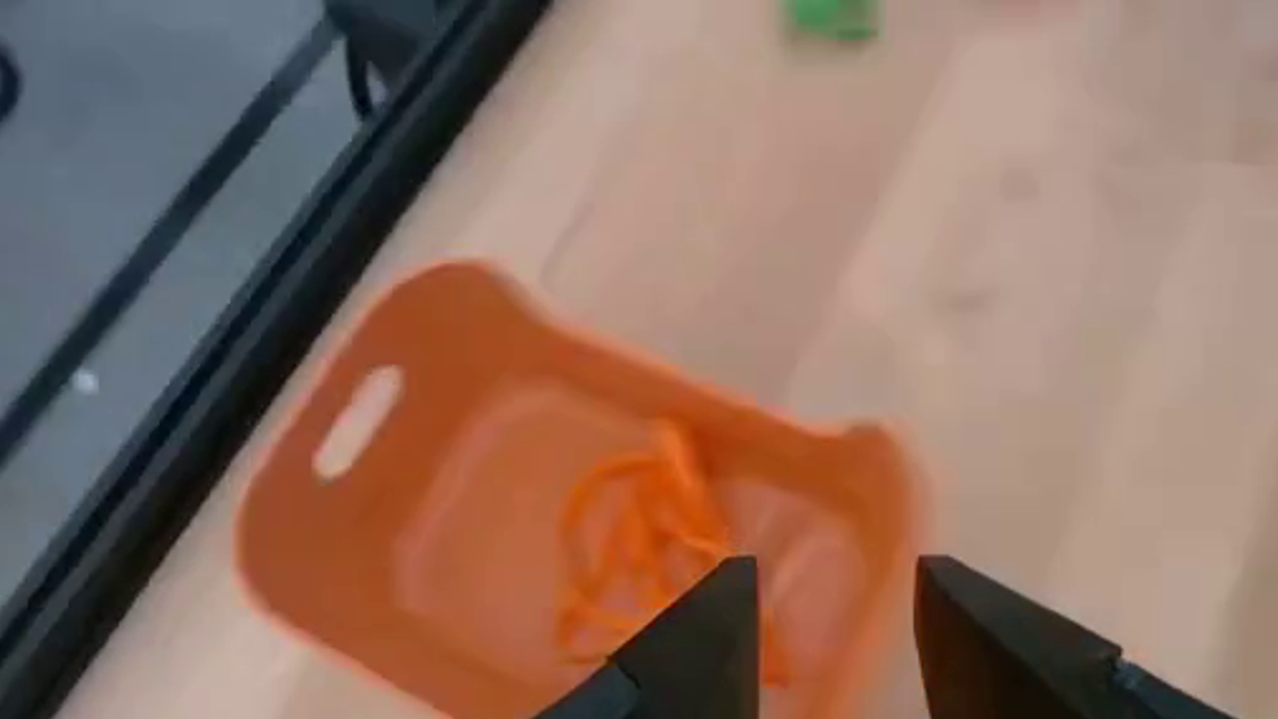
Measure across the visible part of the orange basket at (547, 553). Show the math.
Real span ≈ 16.0 cm
Edges: (289, 421), (871, 657)
Span in the image = sqrt((871 - 289)^2 + (657 - 421)^2) = 628 px
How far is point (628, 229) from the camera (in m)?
0.28
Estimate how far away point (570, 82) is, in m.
0.31
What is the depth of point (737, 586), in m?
0.10
